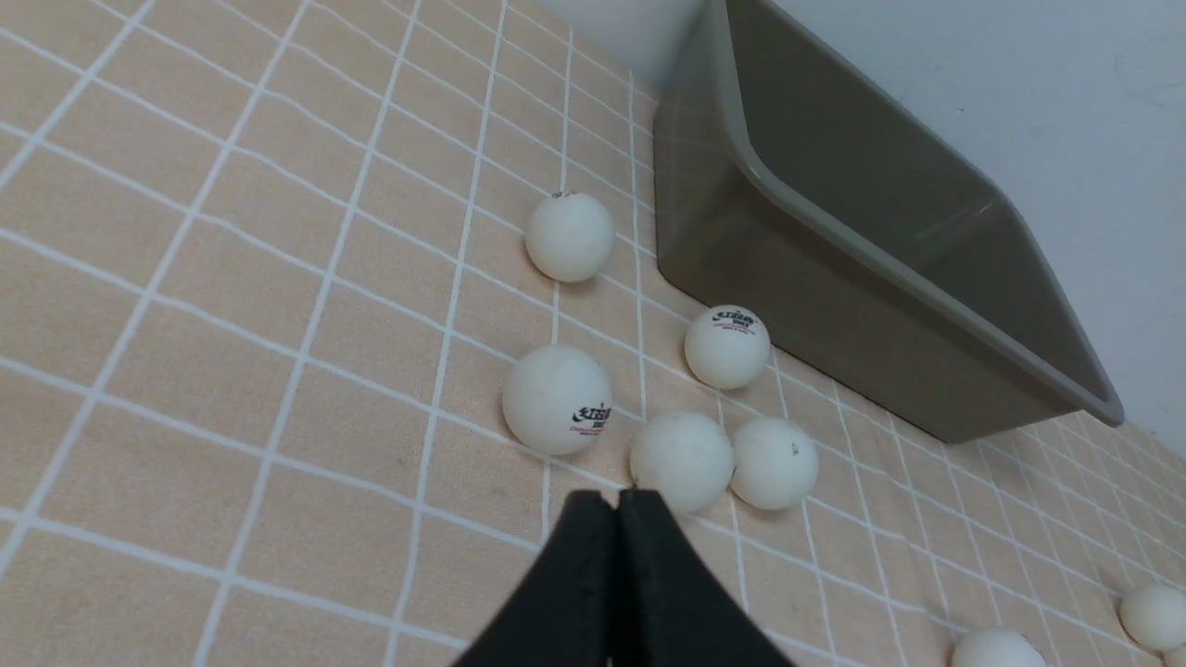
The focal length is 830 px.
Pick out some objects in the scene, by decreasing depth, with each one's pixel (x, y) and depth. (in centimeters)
- white ping pong ball: [728, 346], 37.9 cm
- gray plastic bin: [793, 191], 36.8 cm
- white ping pong ball: [570, 236], 35.2 cm
- white ping pong ball: [777, 462], 34.5 cm
- white ping pong ball: [687, 457], 30.8 cm
- white ping pong ball: [557, 399], 28.5 cm

